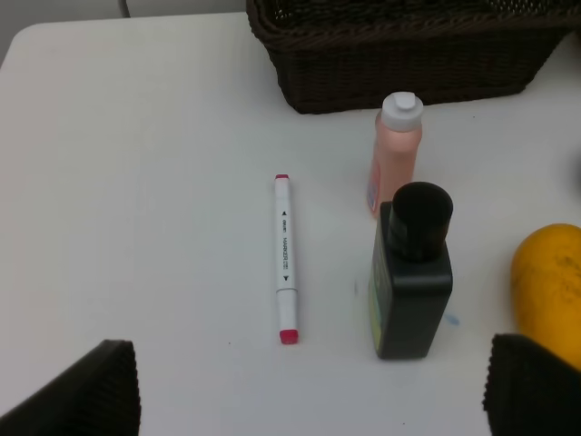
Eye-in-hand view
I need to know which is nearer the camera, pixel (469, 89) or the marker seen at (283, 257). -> marker seen at (283, 257)
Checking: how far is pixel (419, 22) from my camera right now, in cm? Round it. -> 44
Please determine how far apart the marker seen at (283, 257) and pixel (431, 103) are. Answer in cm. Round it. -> 23
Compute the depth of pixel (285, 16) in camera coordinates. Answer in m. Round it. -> 0.59
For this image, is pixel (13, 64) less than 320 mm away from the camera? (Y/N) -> N
